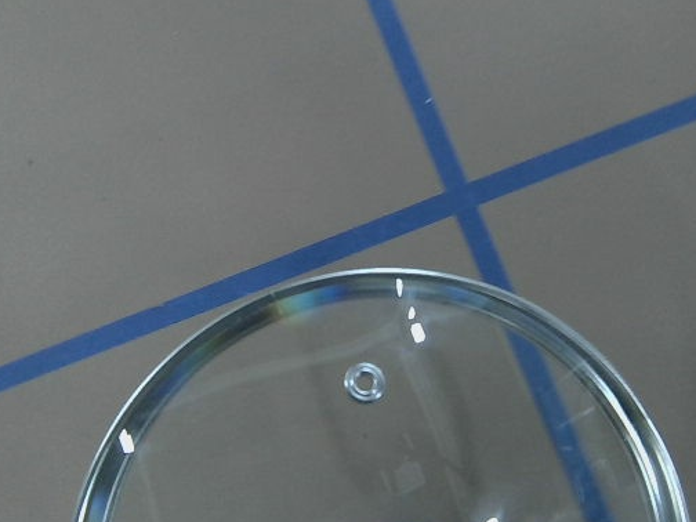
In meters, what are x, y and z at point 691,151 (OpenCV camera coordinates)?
(0.139, -0.044, 0.258)

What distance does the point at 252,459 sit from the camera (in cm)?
24.6

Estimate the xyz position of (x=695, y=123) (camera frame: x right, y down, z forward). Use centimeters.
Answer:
(14.1, -5.6, 25.8)

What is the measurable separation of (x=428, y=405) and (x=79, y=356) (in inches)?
5.78

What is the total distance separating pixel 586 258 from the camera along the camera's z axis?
0.844 ft

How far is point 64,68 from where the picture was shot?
0.280 meters

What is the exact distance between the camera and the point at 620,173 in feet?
0.850

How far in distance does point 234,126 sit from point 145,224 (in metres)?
0.056

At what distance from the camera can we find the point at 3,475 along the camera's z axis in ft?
0.881

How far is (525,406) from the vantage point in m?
0.245

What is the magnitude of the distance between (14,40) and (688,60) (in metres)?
0.285

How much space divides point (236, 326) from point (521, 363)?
11.1cm

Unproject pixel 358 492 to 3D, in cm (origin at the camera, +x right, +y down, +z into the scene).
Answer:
(0.4, 8.9, 24.5)

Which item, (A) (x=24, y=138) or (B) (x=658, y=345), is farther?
(A) (x=24, y=138)

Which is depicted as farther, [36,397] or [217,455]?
[36,397]

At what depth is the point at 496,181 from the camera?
0.262 m

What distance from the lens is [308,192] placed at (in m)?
0.268

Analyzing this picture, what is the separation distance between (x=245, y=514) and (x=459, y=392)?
0.094 meters

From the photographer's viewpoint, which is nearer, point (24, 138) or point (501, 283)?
point (501, 283)

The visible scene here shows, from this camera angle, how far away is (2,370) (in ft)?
0.893

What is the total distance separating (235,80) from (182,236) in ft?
0.229
